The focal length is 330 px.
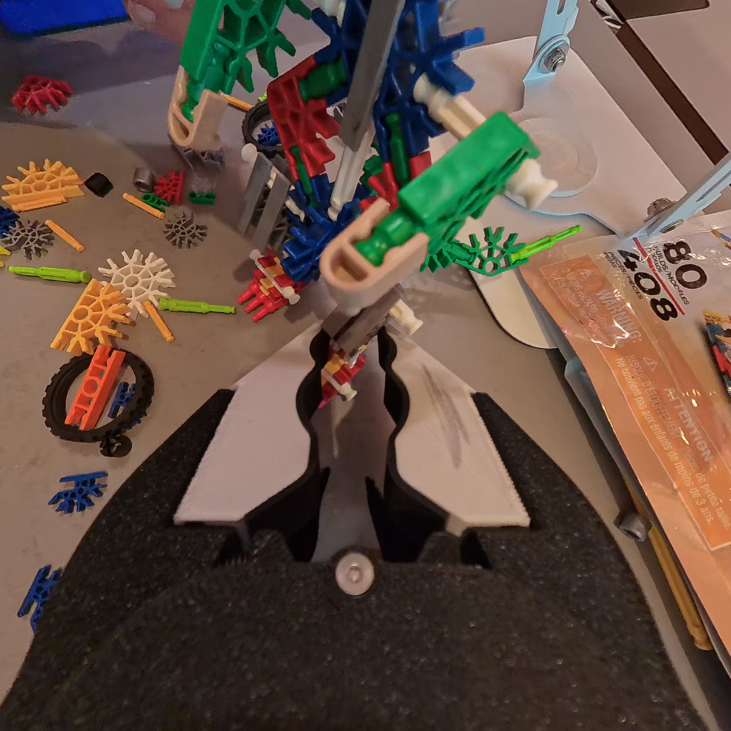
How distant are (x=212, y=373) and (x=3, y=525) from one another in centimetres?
10.3

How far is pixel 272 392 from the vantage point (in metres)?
0.093

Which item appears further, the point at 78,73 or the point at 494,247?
the point at 78,73

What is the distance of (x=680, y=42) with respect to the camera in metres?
0.277

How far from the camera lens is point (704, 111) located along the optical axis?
256 millimetres

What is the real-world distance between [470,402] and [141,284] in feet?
0.564

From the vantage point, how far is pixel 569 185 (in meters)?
0.207

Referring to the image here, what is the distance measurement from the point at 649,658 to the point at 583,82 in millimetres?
340

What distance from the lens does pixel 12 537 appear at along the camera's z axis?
0.449ft

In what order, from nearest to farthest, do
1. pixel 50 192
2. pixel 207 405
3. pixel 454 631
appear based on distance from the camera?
pixel 454 631 → pixel 207 405 → pixel 50 192

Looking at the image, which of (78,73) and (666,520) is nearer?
(666,520)

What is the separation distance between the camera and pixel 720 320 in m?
0.198

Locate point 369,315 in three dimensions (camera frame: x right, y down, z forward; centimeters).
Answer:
(0.1, -1.7, 11.1)

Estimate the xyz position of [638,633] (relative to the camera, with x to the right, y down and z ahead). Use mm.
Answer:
(40, 39, 50)

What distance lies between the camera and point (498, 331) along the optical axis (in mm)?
188

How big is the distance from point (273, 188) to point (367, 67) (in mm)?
54

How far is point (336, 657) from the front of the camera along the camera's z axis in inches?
1.71

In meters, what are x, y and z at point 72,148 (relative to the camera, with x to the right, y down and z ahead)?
(-0.176, -0.130, 0.192)

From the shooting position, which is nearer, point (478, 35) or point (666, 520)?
point (478, 35)

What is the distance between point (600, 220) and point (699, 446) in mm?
136

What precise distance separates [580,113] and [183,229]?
278 millimetres

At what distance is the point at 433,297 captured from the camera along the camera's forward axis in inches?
7.46

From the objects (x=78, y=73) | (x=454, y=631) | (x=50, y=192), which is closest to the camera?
(x=454, y=631)
